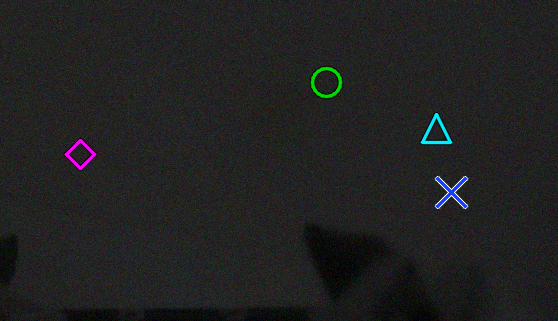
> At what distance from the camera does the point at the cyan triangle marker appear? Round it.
27 in.
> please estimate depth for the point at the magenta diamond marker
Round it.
27 in.
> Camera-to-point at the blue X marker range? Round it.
28 in.
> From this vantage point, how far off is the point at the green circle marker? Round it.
27 in.
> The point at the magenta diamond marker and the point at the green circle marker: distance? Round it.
10 in.
